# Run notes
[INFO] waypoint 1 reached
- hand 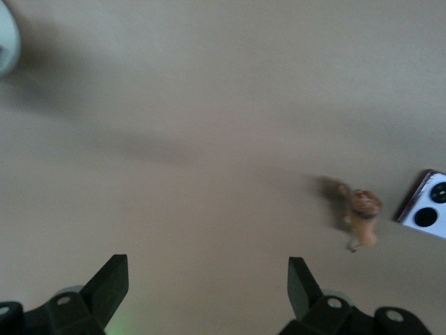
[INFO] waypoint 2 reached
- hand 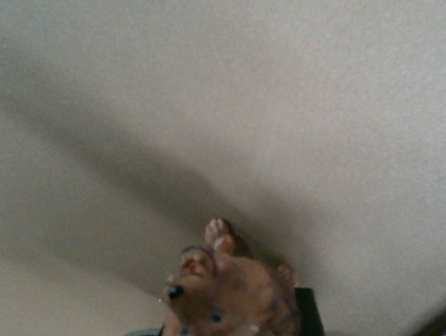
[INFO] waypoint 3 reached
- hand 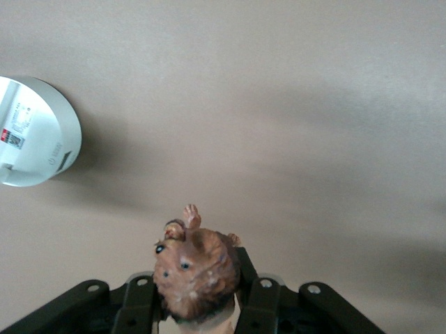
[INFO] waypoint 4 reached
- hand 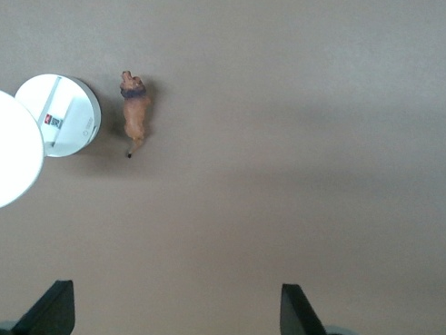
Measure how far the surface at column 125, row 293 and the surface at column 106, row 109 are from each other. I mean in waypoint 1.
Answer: The real-world distance between the surface at column 125, row 293 and the surface at column 106, row 109 is approximately 0.299 m.
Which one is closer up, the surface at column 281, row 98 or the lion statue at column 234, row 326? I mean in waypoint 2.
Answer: The surface at column 281, row 98 and the lion statue at column 234, row 326 differ in depth, and the closer of them is the lion statue at column 234, row 326.
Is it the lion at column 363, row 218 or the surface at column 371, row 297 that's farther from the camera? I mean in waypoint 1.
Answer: Between the lion at column 363, row 218 and the surface at column 371, row 297, the one lying at greater depth is the surface at column 371, row 297.
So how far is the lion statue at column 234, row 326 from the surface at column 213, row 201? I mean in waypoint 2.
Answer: The Euclidean distance from the lion statue at column 234, row 326 to the surface at column 213, row 201 measures 0.063 m.
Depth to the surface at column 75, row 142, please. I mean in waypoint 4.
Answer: Along the camera's viewing axis, the surface at column 75, row 142 is 0.495 m out.
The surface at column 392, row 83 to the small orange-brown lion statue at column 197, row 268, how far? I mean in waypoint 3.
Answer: The vector from the surface at column 392, row 83 to the small orange-brown lion statue at column 197, row 268 has a length of 0.296 m.
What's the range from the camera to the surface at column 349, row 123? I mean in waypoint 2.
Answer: From the lens, the surface at column 349, row 123 is about 0.143 m away.
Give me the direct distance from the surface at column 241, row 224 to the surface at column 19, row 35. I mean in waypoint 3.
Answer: The distance separating the surface at column 241, row 224 and the surface at column 19, row 35 is roughly 0.323 m.
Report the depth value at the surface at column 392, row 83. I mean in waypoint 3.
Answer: The surface at column 392, row 83 is at a depth of 0.287 m.
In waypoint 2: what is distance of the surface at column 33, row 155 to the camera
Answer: Seen from the camera, the surface at column 33, row 155 lies at a depth of 0.164 m.
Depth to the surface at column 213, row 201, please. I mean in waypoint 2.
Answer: From the lens, the surface at column 213, row 201 is about 0.158 m away.
